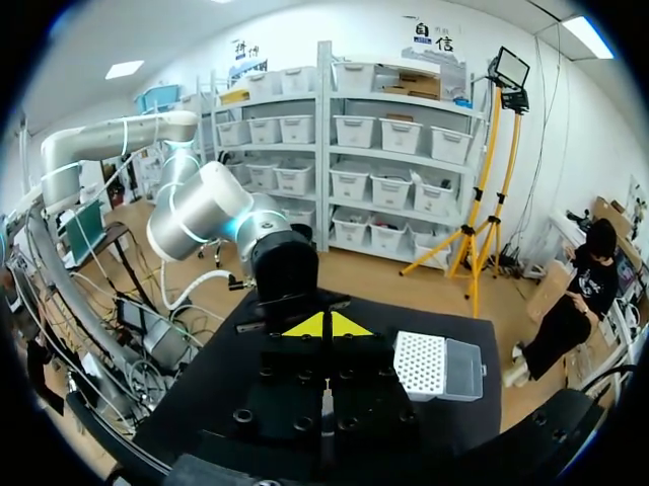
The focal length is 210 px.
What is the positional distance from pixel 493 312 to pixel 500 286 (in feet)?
1.32

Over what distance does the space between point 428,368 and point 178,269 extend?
2.14 meters

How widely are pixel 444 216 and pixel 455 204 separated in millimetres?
348

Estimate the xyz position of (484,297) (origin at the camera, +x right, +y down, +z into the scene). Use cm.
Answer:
(134.6, 52.7, 144.1)

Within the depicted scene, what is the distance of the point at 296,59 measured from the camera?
1.59 metres

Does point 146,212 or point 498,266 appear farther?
point 146,212

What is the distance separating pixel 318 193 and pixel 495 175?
5.420ft

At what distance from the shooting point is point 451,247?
1.59 m

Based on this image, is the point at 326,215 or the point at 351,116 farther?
the point at 326,215

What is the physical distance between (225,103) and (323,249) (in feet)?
5.78

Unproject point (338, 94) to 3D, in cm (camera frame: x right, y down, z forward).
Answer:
(6.6, -99.4, 126.4)

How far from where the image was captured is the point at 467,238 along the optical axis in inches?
52.55

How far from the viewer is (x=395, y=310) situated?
0.51 m

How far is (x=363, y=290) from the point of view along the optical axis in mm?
1594

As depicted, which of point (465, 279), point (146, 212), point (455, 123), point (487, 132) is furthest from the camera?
point (146, 212)

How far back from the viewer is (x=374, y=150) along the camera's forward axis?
139.6cm

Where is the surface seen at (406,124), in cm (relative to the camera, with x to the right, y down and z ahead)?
(51.1, -74.2, 120.9)

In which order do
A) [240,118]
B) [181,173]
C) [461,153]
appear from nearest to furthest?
1. [181,173]
2. [461,153]
3. [240,118]

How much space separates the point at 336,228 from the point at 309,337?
1.75 m

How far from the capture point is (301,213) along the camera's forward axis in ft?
6.22

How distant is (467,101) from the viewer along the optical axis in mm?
1030

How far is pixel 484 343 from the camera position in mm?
380

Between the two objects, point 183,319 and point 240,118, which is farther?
point 240,118
